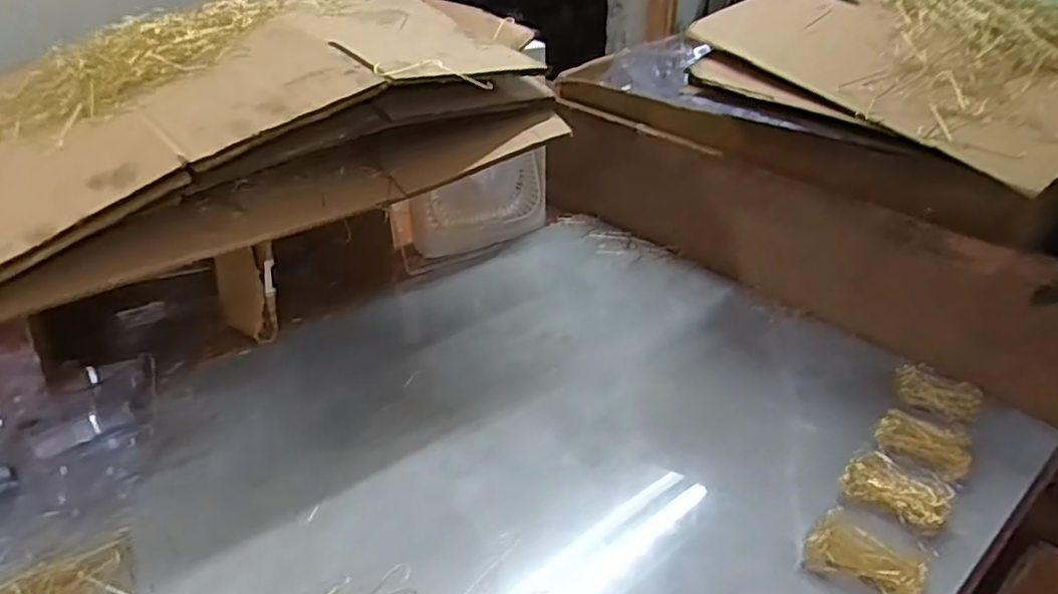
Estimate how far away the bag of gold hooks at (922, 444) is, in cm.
54.0
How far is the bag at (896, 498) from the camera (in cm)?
50.5
